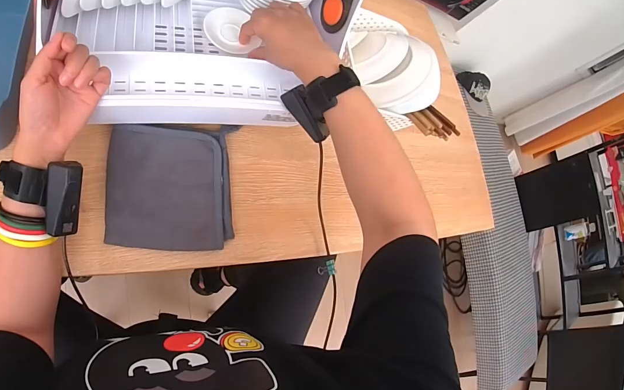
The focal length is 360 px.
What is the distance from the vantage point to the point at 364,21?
1.813 feet

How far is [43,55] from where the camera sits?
225mm

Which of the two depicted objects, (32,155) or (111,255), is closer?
(32,155)

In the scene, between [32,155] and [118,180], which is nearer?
[32,155]

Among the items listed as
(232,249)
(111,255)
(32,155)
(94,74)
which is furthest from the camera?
(232,249)

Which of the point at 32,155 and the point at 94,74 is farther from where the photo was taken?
the point at 94,74

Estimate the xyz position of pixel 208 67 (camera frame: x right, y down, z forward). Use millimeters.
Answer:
(-128, -166, 423)

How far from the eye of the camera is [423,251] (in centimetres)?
31.6

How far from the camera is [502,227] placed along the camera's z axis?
1443 mm

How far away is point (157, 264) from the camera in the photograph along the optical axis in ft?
1.217

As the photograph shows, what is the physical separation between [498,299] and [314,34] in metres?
1.472

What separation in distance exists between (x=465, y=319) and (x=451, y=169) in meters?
1.619

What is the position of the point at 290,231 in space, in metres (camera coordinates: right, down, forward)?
(-0.028, 0.048, 0.465)

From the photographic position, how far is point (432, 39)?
0.784 metres

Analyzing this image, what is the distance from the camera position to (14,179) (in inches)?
9.32

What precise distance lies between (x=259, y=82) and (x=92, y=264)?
0.310 m

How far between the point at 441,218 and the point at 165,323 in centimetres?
49.5

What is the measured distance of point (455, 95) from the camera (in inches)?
30.66

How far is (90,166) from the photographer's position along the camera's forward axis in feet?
1.144

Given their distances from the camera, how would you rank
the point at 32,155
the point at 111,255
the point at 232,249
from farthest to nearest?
the point at 232,249 > the point at 111,255 > the point at 32,155

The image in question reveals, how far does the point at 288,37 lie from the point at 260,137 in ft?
0.517

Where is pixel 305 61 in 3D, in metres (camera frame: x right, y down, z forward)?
(-0.003, -0.144, 0.369)

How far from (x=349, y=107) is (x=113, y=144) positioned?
270mm
